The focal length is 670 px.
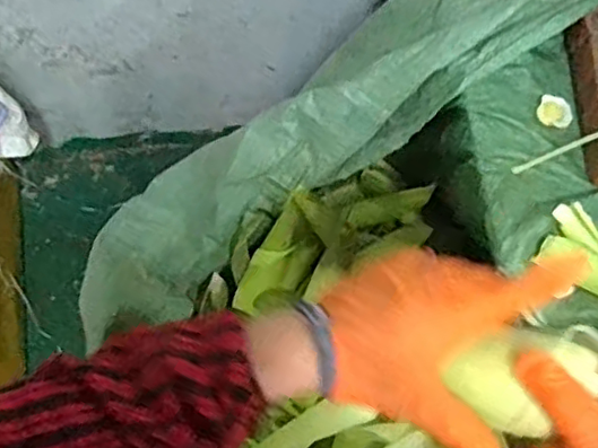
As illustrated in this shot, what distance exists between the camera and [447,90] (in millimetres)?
725

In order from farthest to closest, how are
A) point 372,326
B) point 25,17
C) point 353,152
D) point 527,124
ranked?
point 25,17, point 353,152, point 527,124, point 372,326

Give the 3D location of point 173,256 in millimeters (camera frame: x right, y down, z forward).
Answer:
(-162, 45, 862)

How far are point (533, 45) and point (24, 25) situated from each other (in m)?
0.846

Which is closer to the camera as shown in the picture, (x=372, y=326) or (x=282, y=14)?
(x=372, y=326)

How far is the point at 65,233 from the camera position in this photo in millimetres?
1489

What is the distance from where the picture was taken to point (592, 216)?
65.3cm

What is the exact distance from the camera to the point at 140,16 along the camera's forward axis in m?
1.170

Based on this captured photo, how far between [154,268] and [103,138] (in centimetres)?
69.8

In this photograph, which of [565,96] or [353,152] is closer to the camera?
[565,96]

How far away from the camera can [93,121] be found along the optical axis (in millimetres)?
1419

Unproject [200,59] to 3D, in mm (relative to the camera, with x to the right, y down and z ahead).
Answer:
(-182, -299, 1282)

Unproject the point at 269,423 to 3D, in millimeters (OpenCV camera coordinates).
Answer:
(-33, 225, 725)

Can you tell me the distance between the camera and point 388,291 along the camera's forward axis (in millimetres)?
385

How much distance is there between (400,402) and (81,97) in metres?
1.152

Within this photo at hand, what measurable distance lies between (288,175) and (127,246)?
0.739 ft

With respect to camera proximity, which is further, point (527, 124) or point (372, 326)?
point (527, 124)

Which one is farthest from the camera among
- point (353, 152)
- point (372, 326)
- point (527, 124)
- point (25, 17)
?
point (25, 17)

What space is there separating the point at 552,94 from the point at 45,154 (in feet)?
3.677

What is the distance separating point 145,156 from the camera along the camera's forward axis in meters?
1.531

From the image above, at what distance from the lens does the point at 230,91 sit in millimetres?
1381

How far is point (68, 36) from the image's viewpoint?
1204mm

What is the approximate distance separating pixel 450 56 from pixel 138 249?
441mm
